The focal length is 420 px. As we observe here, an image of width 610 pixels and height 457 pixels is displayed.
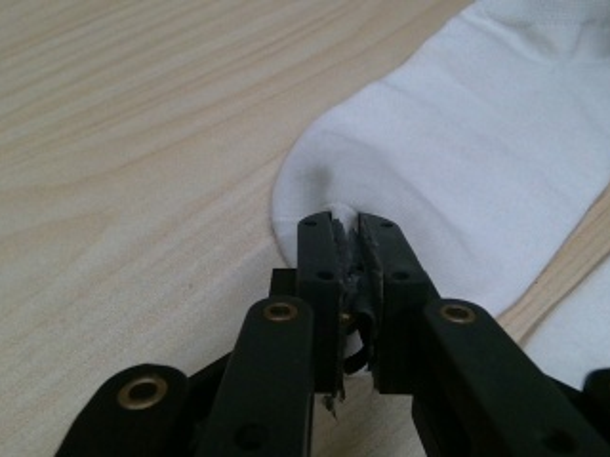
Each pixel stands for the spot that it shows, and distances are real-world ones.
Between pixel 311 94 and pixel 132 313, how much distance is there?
9.3 cm

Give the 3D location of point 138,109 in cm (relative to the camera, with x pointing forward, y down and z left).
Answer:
(13.9, -4.0, 5.6)

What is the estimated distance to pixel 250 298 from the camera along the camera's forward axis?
0.111 metres

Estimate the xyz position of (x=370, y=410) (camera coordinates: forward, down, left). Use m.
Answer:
(0.097, 0.043, -0.015)

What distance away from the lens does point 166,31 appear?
6.25 inches

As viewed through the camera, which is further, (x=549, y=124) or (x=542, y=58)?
(x=542, y=58)

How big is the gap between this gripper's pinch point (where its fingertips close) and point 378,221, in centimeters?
2.0

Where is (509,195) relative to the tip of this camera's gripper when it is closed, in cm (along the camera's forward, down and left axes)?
(0.3, -1.7, -4.7)

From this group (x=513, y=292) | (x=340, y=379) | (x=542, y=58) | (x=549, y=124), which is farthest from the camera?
(x=542, y=58)

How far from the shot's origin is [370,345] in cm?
8.1

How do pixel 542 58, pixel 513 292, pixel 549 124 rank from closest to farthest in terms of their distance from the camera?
pixel 513 292
pixel 549 124
pixel 542 58

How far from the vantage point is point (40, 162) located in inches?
5.03

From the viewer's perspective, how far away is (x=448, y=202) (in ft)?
0.365

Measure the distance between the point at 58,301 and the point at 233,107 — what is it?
0.080 m

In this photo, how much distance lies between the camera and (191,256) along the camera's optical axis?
0.116 m

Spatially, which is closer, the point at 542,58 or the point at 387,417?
the point at 387,417

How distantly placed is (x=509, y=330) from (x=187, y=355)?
0.273 ft

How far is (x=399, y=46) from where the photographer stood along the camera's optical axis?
162mm

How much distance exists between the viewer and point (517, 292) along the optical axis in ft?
0.334

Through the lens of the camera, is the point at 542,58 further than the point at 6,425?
Yes

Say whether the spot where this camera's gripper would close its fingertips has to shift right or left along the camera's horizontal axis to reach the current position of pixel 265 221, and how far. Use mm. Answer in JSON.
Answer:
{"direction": "left", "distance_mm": 23}

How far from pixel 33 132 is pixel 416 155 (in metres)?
0.120

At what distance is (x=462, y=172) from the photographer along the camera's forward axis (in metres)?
0.118

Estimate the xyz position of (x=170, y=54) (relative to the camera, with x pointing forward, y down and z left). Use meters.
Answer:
(0.153, -0.064, 0.050)

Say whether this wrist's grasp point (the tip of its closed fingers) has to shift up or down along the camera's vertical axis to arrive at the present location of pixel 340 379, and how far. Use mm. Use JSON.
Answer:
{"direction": "down", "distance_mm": 21}

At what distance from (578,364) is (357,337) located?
6.4 centimetres
